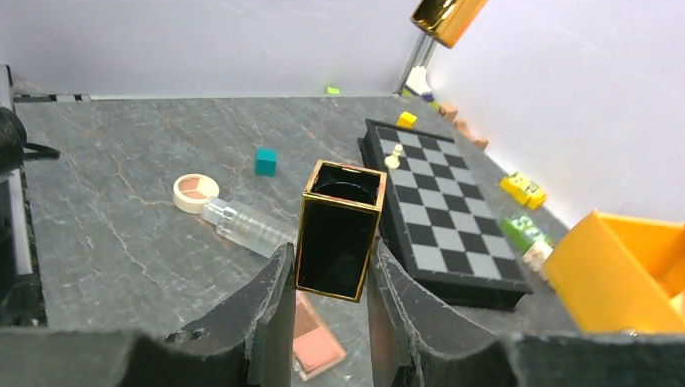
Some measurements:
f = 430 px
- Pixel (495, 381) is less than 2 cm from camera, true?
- No
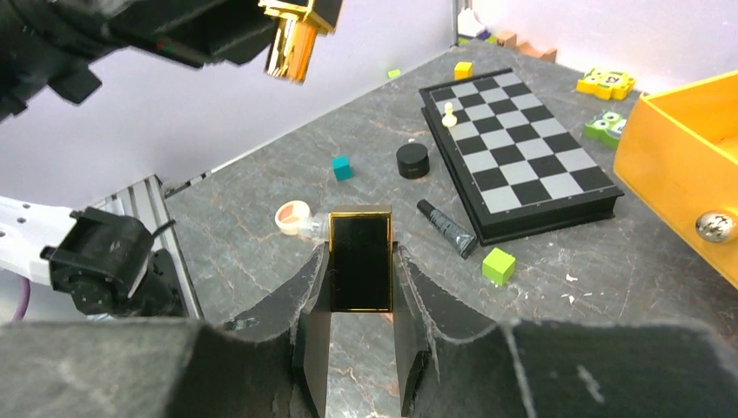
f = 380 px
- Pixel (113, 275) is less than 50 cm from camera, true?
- Yes
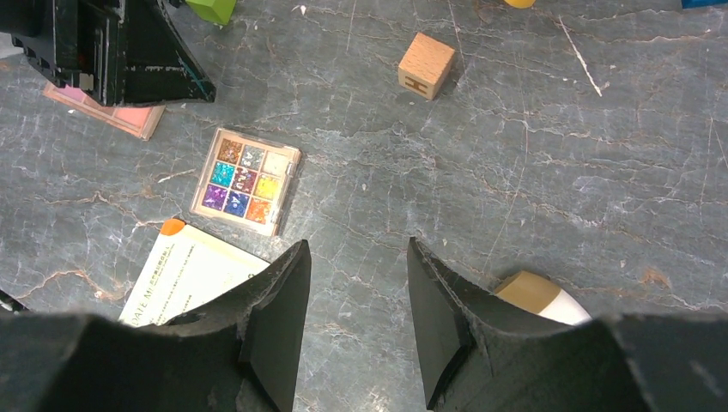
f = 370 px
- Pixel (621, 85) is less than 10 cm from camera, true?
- No
